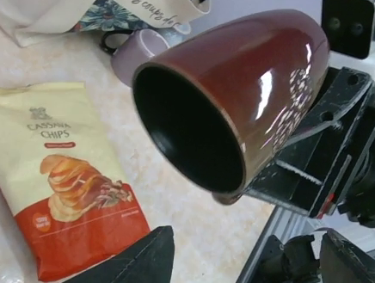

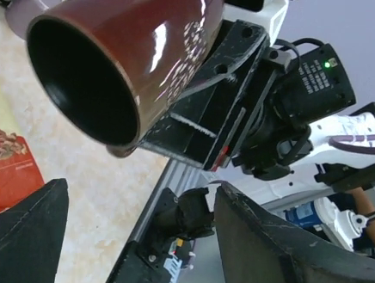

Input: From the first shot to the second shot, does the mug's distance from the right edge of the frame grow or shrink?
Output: grow
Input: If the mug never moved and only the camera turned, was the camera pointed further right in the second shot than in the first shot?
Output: yes
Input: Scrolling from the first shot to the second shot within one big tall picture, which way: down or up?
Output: down
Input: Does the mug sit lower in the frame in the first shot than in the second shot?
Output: yes
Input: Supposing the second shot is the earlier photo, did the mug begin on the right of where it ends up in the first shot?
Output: no
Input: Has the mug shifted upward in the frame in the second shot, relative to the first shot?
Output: yes
